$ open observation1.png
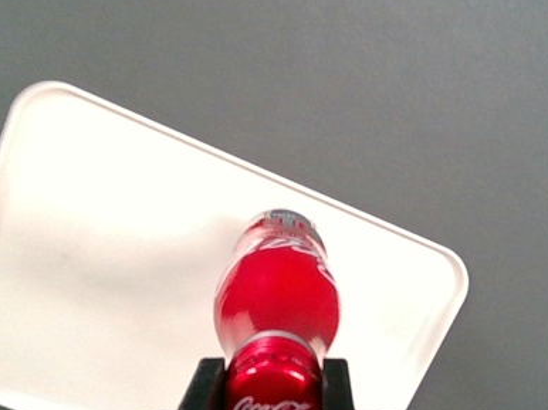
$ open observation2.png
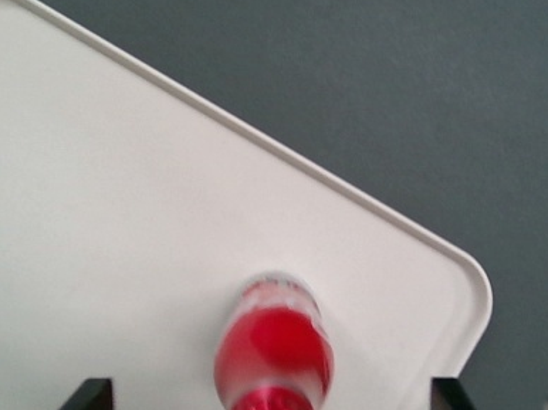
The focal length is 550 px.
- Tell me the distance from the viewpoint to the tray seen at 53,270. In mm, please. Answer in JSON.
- {"answer_mm": 334}
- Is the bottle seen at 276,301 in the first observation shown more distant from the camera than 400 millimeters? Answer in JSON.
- {"answer": false}
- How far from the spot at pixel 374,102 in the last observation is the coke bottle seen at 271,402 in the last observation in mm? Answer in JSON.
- {"answer_mm": 206}
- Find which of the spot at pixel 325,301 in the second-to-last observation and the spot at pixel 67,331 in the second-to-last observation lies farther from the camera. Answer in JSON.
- {"answer": "spot at pixel 67,331 in the second-to-last observation"}
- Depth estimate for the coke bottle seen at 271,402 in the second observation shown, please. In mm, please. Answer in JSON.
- {"answer_mm": 198}
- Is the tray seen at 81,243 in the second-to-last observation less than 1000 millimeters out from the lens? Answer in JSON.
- {"answer": true}
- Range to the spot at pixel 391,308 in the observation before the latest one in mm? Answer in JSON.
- {"answer_mm": 451}
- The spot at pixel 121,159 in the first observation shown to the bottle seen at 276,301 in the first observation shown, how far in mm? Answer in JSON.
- {"answer_mm": 268}
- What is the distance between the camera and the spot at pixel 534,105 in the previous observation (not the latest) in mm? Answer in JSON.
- {"answer_mm": 421}
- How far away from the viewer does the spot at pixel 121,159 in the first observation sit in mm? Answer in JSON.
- {"answer_mm": 418}
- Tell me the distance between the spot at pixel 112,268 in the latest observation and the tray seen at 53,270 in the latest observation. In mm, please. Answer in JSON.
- {"answer_mm": 35}
